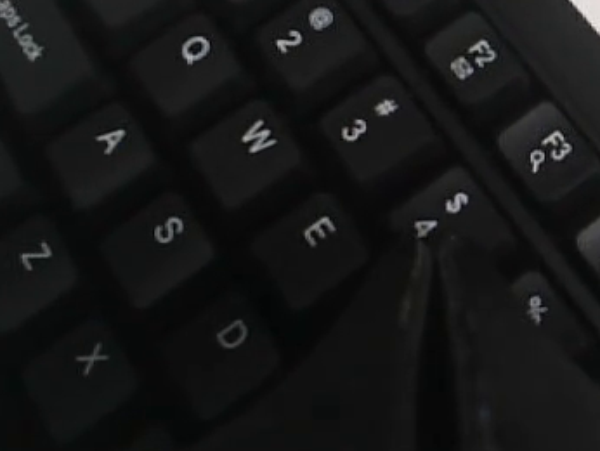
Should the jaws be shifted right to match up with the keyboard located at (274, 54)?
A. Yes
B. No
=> B.
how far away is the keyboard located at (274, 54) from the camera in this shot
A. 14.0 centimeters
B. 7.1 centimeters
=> A.
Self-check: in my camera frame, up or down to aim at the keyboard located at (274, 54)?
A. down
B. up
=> B.
